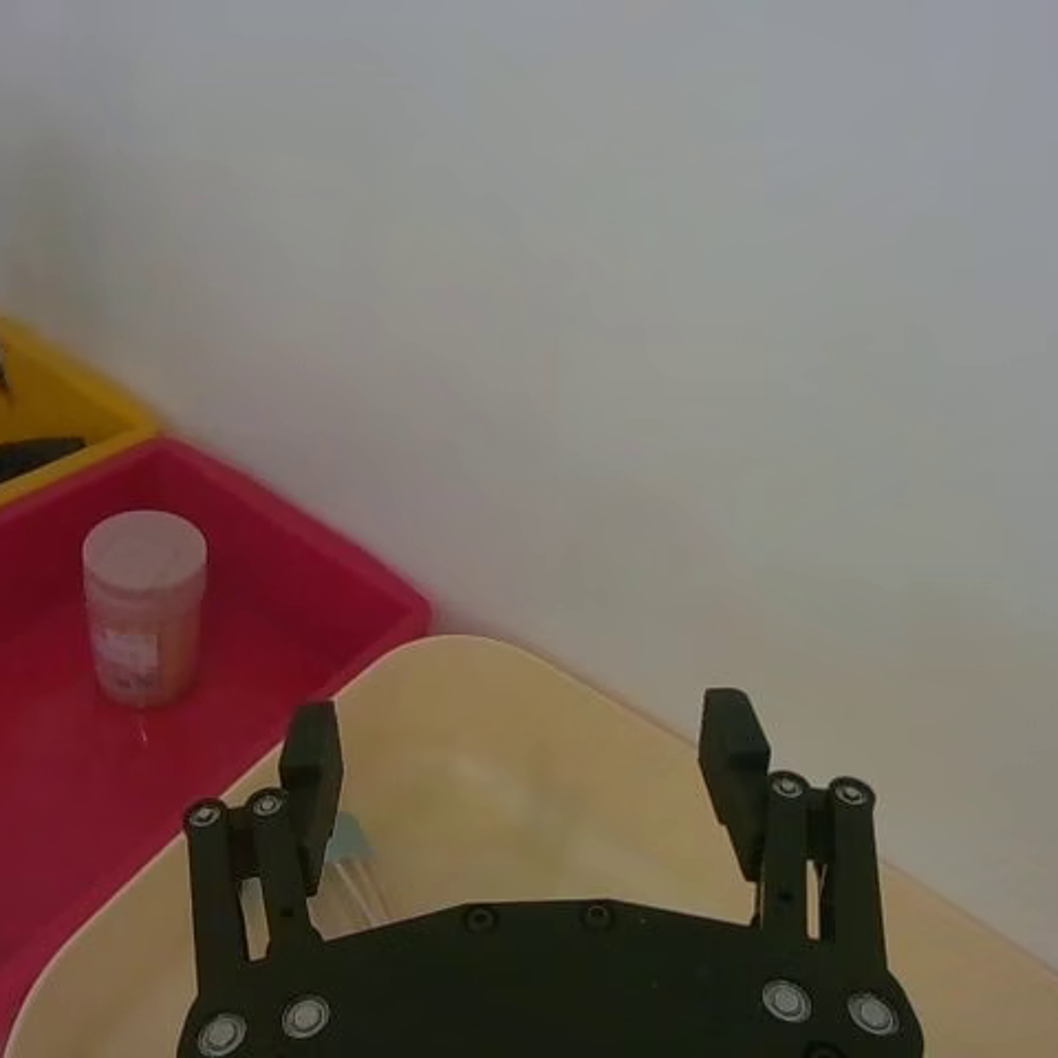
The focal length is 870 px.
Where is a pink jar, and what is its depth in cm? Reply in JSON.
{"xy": [146, 556], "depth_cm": 36.0}
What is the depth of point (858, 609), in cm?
30.4
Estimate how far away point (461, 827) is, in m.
0.390
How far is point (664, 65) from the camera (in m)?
0.265
